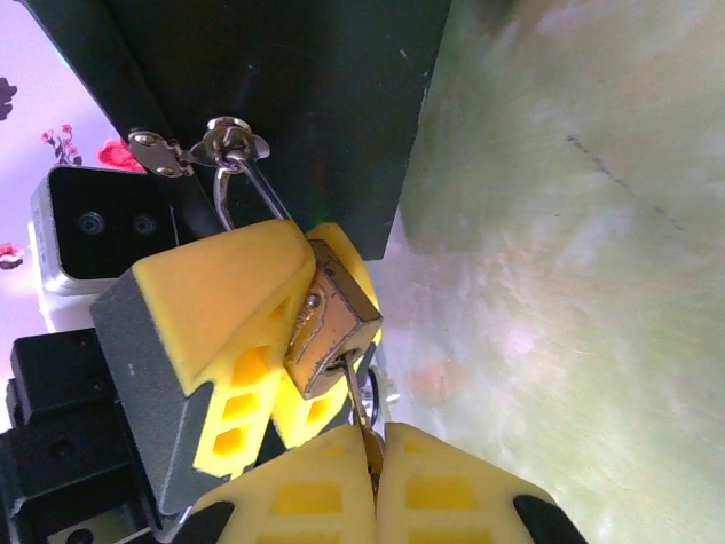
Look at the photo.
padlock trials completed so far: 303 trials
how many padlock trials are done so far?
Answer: 303 trials
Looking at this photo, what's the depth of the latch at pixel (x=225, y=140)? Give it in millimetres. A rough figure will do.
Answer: 119
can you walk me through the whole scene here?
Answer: two yellow-fingered grippers are working on a brass padlock that hangs from a metal latch on a dark box. one gripper holds the lock body while the other has a key at its keyhole. there's a mottled pale green surface on the right and a floral-patterned one on the left.
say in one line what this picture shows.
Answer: a pair of robot grippers using a key on a padlock attached to a dark box.
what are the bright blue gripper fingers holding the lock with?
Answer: the fingers are yellow, not blue
